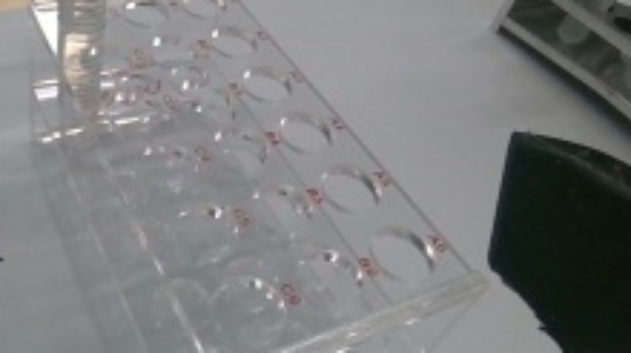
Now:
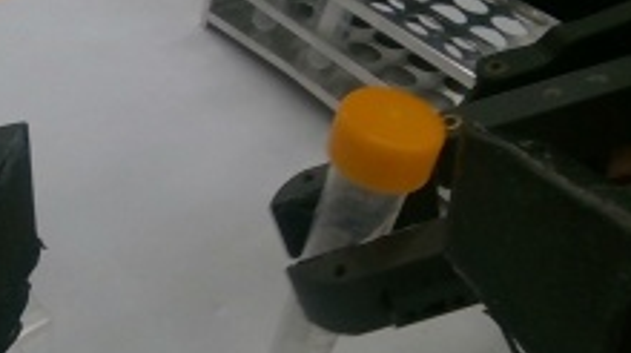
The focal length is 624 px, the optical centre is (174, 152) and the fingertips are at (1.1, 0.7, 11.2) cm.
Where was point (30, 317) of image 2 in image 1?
[462, 281]
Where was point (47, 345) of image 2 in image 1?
[459, 312]
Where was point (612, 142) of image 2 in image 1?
out of view
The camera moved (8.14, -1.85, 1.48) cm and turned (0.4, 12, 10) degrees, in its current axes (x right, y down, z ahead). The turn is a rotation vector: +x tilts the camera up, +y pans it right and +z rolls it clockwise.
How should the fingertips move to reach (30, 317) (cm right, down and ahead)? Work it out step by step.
Match in image 1: (462, 281)
Lens distortion: small
Without the rotation = (462, 281) rotated by (-0.4, -12, -10) degrees = (333, 239)
Shift in x = 333 − 30 = 303 px
Pixels from centre = 333 − 174 = 159 px
Depth = (focal length × move right − pixels from centre × move ahead) / shift = (624 × 8.14 − 159 × 1.48) / 303 = (5079.36 − 235.32) / 303 = 4844.04 / 303 = 16.0 cm
Right of the camera = (x − centre x) × depth / focal length = (30 − 174) × 16.0 / 624 = -3.7 cm
Down from the camera = (y − centre y) × depth / focal length = (317 − 152) × 16.0 / 624 = 4.2 cm
Offset = (right, down, depth) − fingertips = (-3.7, 4.2, 16.0) − (1.1, 0.7, 11.2) = (-4.8, 3.5, 4.8) cm
Is that point where the fingertips would close? no
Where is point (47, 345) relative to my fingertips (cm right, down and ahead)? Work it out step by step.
Match in image 1: (459, 312)
Lens distortion: small
Without the rotation = (459, 312) rotated by (-0.4, -12, -10) degrees = (335, 268)
Shift in x = 335 − 47 = 288 px
Pixels from centre = 335 − 174 = 161 px
Depth = (focal length × move right − pixels from centre × move ahead) / shift = (624 × 8.14 − 161 × 1.48) / 288 = (5079.36 − 238.28) / 288 = 4841.08 / 288 = 16.8 cm
Right of the camera = (x − centre x) × depth / focal length = (47 − 174) × 16.8 / 624 = -3.4 cm
Down from the camera = (y − centre y) × depth / focal length = (345 − 152) × 16.8 / 624 = 5.2 cm
Offset = (right, down, depth) − fingertips = (-3.4, 5.2, 16.8) − (1.1, 0.7, 11.2) = (-4.5, 4.5, 5.6) cm
Is that point where the fingertips would close? no
